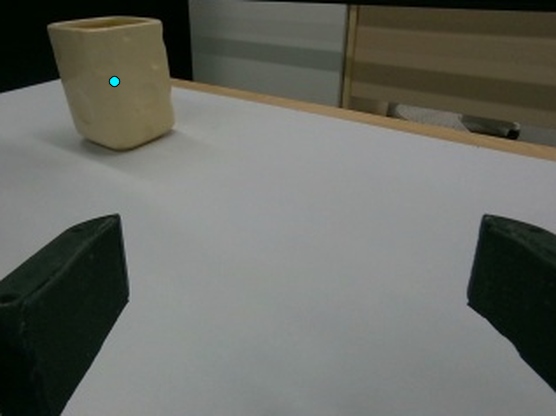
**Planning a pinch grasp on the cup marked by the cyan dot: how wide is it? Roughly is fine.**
That'd be about 10 cm.

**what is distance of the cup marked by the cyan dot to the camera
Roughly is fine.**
Depth: 33 cm.

